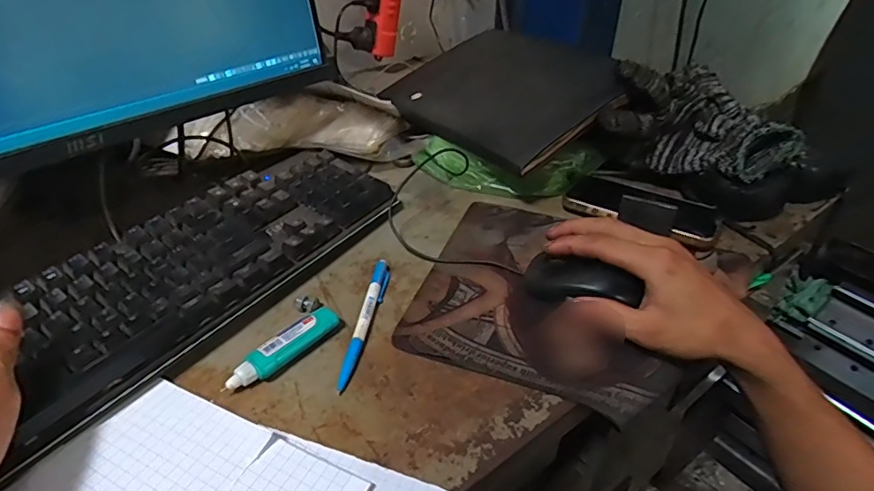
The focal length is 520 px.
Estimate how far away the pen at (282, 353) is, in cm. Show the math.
Edge pixels: (225, 390), (335, 313)
Actual span across the line of sight ≈ 9.8 cm
Span in pixels = √((335 - 225)² + (390 - 313)²) = 134 px
Distance = focal length · actual span / span in pixels = 520 · 9.8 / 134 = 38.0 cm
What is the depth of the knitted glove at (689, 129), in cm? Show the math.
Edge pixels: (598, 116), (805, 137)
Actual span across the line of sight ≈ 22.0 cm
Span in pixels = √((805 - 598)² + (137 - 116)²) = 208 px
Distance = focal length · actual span / span in pixels = 520 · 22.0 / 208 = 55.0 cm
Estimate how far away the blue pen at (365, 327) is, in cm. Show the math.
Edge pixels: (386, 260), (341, 393)
Actual span across the line of sight ≈ 11.2 cm
Span in pixels = √((386 - 341)² + (393 - 260)²) = 140 px
Distance = focal length · actual span / span in pixels = 520 · 11.2 / 140 = 41.6 cm
